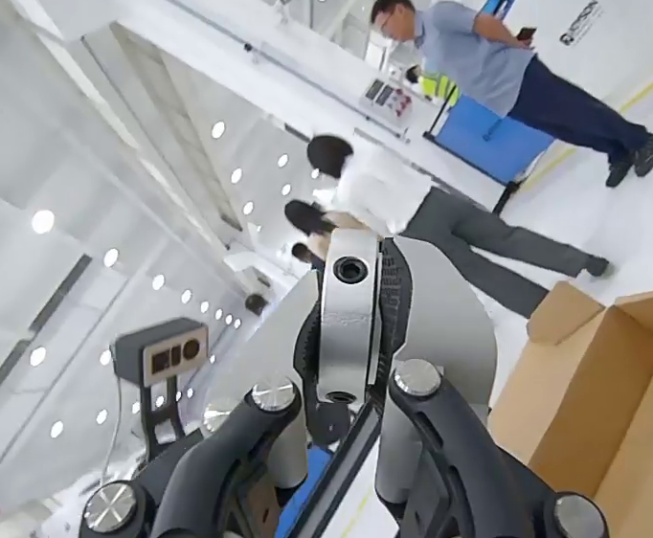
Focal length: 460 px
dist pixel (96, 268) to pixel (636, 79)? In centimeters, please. 522.4 centimeters
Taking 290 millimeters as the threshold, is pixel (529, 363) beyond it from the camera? yes
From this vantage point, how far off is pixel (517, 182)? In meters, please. 4.615 meters
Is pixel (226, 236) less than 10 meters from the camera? yes
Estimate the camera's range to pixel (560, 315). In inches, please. 21.2 inches
